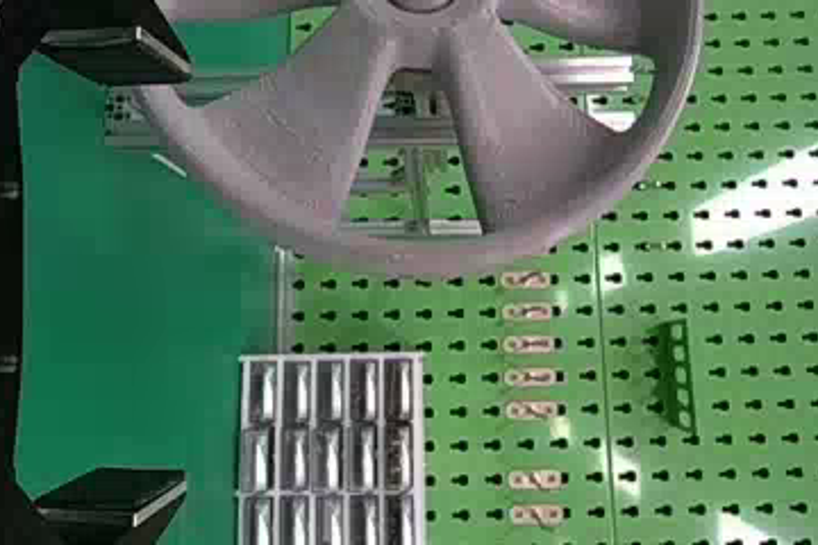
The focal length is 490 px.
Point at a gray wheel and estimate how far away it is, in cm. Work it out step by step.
Location: (269, 144)
Edge pixels: (164, 138), (666, 138)
Size in the image = 666 − 164 = 502 px
Real size ≈ 23.1 cm
Distance from the camera = focal length × real size / size in the image = 490 × 23.1 / 502 = 22.5 cm
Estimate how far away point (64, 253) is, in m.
0.332
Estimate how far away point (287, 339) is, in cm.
76.0
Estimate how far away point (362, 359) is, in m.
0.608
